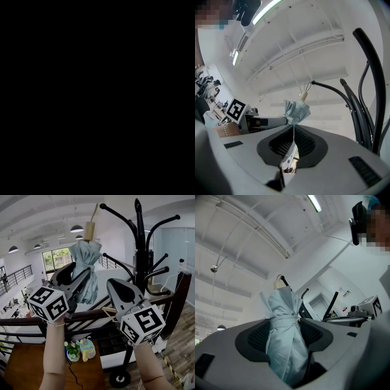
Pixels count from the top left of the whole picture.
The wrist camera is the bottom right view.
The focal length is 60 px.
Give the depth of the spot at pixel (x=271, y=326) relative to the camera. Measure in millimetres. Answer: 85 mm
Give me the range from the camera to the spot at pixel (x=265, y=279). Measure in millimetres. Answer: 2253 mm
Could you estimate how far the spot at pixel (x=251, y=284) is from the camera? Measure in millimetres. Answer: 2183 mm
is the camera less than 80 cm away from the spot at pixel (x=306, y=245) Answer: No
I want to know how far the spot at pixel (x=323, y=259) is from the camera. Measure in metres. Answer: 1.219 m
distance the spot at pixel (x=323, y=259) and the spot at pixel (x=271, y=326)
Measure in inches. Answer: 63.8 in
